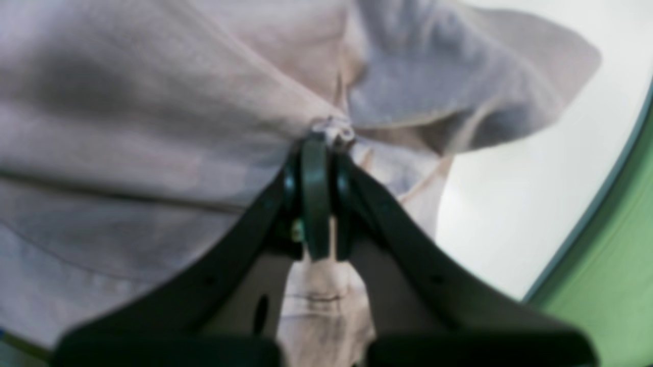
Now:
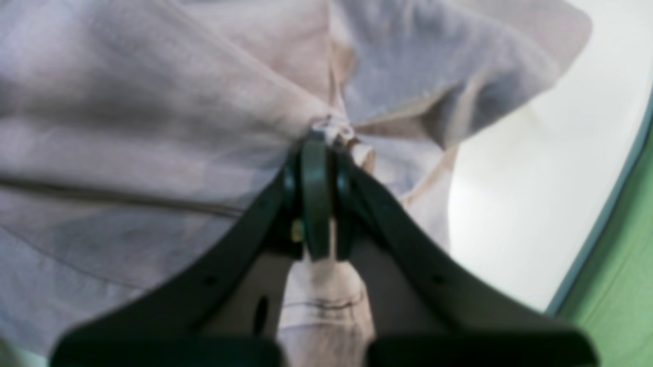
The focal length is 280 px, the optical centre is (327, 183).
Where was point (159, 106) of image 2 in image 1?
moved
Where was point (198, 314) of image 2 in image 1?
on the gripper
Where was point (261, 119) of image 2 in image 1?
moved
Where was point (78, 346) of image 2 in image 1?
on the gripper
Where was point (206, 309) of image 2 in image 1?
on the gripper
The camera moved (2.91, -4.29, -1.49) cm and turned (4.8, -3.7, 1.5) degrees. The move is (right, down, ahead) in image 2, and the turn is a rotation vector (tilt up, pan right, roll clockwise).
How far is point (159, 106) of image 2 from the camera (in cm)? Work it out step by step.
Match in image 1: it moved, so can't triangulate
Estimated depth ~ 10.8 cm
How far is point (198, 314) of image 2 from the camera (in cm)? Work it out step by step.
Match in image 1: it moves with the camera, so can't triangulate
Estimated depth ~ 4.9 cm
